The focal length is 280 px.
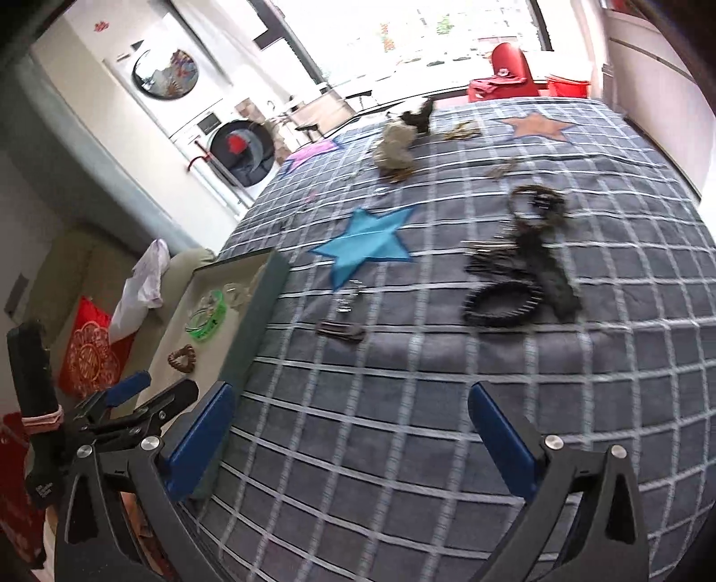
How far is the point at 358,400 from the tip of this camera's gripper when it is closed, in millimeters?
77

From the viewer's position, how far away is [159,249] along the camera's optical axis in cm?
61.3

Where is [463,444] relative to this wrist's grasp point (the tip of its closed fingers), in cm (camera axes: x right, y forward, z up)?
(7.0, 1.8, -5.1)

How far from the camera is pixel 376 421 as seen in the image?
0.183 meters

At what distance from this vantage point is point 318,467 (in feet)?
0.591

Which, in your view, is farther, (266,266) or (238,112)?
(238,112)

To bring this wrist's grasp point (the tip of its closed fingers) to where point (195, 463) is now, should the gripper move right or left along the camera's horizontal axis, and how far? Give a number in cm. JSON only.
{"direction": "left", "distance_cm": 5.2}

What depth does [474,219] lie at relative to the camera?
24.0cm

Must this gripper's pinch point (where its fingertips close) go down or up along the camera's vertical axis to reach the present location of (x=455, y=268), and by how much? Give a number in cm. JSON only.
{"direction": "up", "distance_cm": 6.8}

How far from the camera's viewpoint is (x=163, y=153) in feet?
2.914

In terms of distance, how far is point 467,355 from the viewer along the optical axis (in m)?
0.178

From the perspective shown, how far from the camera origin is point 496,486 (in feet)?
0.400

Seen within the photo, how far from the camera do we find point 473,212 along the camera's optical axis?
246 millimetres

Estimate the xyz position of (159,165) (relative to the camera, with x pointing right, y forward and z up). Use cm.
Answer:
(-84.1, 87.8, 61.9)

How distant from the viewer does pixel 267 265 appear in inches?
11.60

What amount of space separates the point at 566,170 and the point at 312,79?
218.6 cm

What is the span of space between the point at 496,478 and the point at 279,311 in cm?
25.7

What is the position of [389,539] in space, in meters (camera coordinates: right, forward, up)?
(0.025, 0.129, -0.150)

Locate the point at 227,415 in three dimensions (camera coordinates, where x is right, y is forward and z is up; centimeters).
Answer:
(-5.0, 9.8, -4.5)

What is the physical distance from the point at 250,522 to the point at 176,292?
629mm

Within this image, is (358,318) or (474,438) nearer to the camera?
(474,438)

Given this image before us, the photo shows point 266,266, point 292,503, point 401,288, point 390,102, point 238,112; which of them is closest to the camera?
point 292,503

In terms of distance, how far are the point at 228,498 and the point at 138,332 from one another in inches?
31.61

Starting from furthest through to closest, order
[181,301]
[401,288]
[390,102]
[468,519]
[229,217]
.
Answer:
[390,102]
[229,217]
[181,301]
[401,288]
[468,519]

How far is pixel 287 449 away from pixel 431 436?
116mm

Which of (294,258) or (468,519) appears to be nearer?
(468,519)

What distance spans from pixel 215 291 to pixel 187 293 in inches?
3.08
